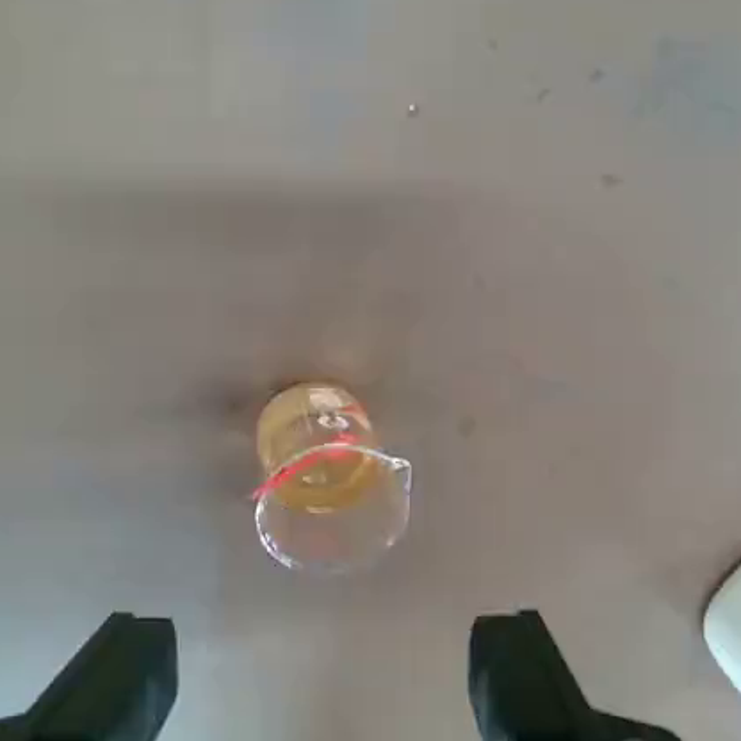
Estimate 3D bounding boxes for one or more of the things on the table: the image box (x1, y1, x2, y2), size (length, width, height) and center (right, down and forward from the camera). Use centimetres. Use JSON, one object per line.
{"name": "clear glass beaker", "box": [253, 383, 411, 574], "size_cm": [7.8, 7.7, 9.4], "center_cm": [-2.5, 5.4, 38.7]}

